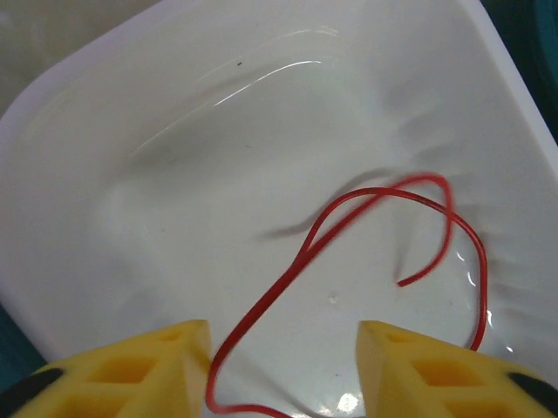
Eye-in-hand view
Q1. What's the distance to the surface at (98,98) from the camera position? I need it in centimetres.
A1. About 10 cm.

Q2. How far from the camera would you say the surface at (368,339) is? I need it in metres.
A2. About 0.08 m.

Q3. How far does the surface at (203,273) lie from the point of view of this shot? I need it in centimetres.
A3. About 16 cm.

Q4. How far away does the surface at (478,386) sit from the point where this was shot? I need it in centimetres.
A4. About 6 cm.

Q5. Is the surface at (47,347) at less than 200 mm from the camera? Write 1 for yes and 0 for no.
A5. 1

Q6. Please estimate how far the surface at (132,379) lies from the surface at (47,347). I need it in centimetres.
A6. About 4 cm.

